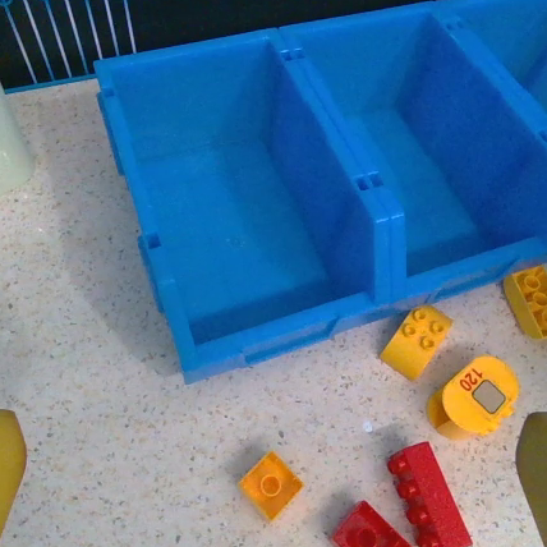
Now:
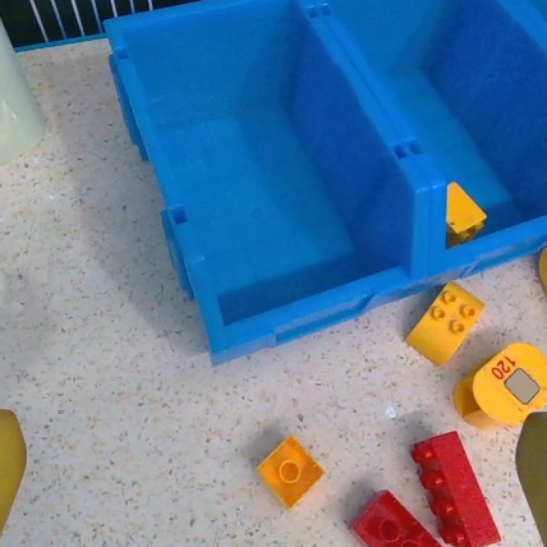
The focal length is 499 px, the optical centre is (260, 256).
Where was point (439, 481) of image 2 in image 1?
[412, 490]
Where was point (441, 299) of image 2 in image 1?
[412, 317]
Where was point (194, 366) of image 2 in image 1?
[179, 387]
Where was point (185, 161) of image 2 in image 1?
[168, 193]
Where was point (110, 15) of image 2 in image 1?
[96, 58]
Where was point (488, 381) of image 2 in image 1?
[457, 393]
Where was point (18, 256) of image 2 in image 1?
[8, 286]
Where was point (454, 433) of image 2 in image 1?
[426, 444]
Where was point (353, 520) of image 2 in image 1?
[332, 531]
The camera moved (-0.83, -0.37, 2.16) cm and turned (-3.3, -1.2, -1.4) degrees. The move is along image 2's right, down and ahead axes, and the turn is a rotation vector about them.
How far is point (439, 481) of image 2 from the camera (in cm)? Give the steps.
Match in image 1: (412, 490)
Lens distortion: small
Corrected for the turn = (412, 490) rotated by (3.3, 1.2, 1.4) degrees = (414, 461)
Parallax in x = 414 − 439 = -25 px
Pixels from centre = 414 − 260 = 154 px
Depth = (focal length × move right − pixels from centre × move ahead) ÷ parallax = (499 × (-0.83) − 154 × 2.16) ÷ (-25) = (-414.17 − 332.64) ÷ (-25) = -746.81 ÷ (-25) = 29.9 cm
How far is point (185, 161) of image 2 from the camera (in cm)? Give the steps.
Match in image 1: (168, 193)
Lens distortion: small
Corrected for the turn = (168, 193) rotated by (3.3, 1.2, 1.4) degrees = (180, 162)
Parallax in x = 180 − 185 = -5 px, too small to triangulate
Estimated depth ≈ 43.0 cm
